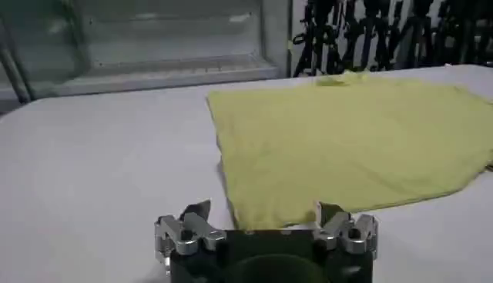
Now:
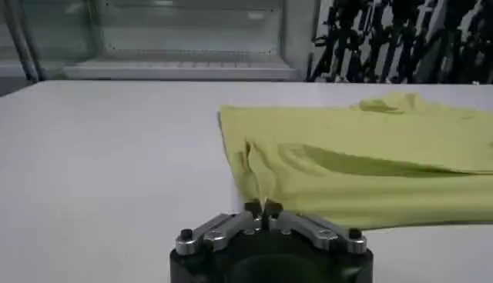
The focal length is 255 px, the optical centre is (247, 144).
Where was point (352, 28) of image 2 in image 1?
[327, 23]
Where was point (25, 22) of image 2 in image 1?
[13, 47]
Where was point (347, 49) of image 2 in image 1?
[324, 44]
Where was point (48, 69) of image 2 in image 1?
[38, 90]
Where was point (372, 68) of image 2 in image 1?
[350, 60]
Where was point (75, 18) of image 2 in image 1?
[61, 37]
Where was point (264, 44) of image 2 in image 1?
[246, 46]
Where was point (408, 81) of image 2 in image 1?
[386, 69]
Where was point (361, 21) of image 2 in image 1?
[334, 17]
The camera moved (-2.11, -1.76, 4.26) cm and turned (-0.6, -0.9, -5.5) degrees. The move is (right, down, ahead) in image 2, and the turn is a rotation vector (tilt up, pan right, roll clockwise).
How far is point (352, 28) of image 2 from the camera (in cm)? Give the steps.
In image 1: (327, 23)
Lens distortion: small
With the camera's turn undone = (327, 23) rotated by (0.6, 0.9, 5.5) degrees = (343, 28)
Disparity in x = 343 - 352 = -9 px, too small to triangulate
Depth: about 107.9 cm
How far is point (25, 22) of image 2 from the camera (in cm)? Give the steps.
In image 1: (13, 47)
Lens distortion: small
With the camera's turn undone = (13, 47) rotated by (0.6, 0.9, 5.5) degrees = (30, 24)
Disparity in x = 30 - 25 = 5 px, too small to triangulate
Depth: about 79.8 cm
